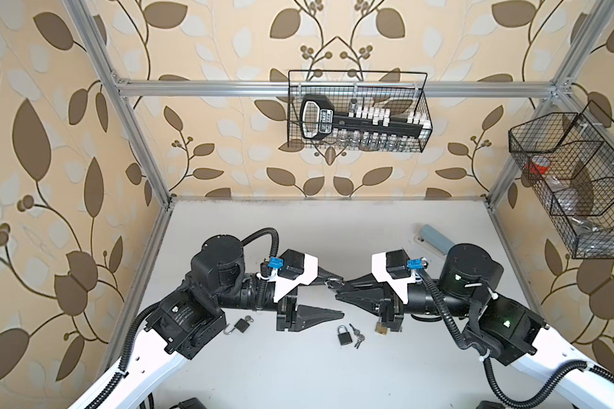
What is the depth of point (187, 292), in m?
0.504
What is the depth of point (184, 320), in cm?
46.1
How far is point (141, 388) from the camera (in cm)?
42.7
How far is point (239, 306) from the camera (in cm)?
51.4
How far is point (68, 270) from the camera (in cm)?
78.9
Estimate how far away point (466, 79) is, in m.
0.927
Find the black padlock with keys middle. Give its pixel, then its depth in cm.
(344, 338), 89.8 cm
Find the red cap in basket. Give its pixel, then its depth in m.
(539, 165), 0.896 m
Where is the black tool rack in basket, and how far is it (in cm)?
(319, 120), 86.4 cm
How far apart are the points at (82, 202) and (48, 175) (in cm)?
12.5
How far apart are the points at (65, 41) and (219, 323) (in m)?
0.791
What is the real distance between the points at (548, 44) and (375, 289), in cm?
82.4
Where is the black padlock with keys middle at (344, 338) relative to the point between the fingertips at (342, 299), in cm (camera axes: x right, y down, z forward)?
4.2, 17.1, 35.7
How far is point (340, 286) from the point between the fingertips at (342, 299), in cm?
2.4
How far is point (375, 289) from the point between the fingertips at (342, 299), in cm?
5.6
